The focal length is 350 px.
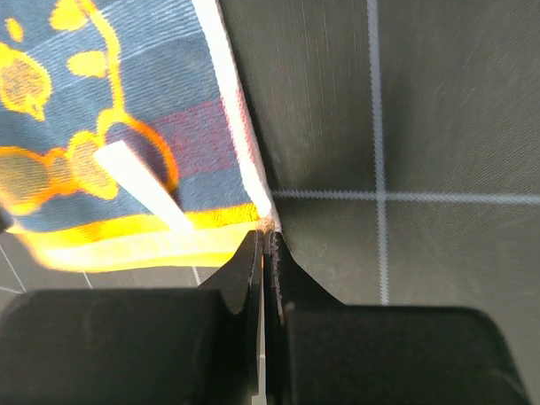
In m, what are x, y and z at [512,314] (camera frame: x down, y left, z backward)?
(0.043, -0.093, -0.133)

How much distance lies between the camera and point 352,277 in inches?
6.16

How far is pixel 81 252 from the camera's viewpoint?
21.6 centimetres

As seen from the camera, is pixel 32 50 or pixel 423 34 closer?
pixel 423 34

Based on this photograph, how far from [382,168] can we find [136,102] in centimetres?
11.3

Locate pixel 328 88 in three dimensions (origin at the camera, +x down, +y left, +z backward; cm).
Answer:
(-4.1, -2.1, -12.4)

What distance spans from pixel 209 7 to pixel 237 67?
0.075 ft

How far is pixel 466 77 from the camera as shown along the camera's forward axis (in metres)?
0.105

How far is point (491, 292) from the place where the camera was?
0.434 feet

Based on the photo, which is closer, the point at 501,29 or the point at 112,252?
the point at 501,29

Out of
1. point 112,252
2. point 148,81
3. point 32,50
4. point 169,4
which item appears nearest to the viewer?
point 169,4

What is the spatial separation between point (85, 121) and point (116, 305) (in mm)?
172

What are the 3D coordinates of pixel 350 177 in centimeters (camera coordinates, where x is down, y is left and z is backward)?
(-1.0, -3.1, -13.6)

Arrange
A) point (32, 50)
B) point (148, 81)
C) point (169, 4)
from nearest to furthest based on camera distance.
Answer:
point (169, 4) < point (148, 81) < point (32, 50)

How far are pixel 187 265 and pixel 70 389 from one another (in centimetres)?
16.7

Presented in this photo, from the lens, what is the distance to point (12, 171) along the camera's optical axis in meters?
0.205

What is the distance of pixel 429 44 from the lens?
0.346 feet

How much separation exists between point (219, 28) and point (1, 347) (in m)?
0.123

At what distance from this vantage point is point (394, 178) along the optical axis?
12.9cm

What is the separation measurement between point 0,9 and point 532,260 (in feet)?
0.826

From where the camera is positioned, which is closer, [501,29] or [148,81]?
[501,29]

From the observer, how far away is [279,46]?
0.125 metres

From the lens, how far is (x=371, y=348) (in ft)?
0.103
